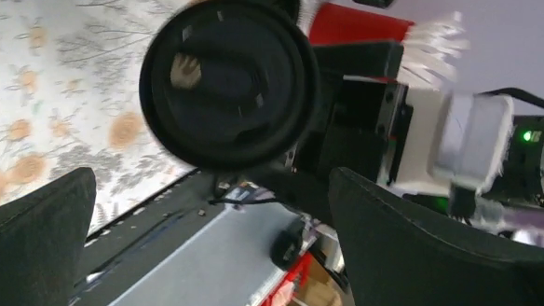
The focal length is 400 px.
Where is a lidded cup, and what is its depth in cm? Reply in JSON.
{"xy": [229, 87], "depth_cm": 18.0}
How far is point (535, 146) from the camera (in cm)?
21.7
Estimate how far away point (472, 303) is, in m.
0.066
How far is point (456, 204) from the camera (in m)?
0.178
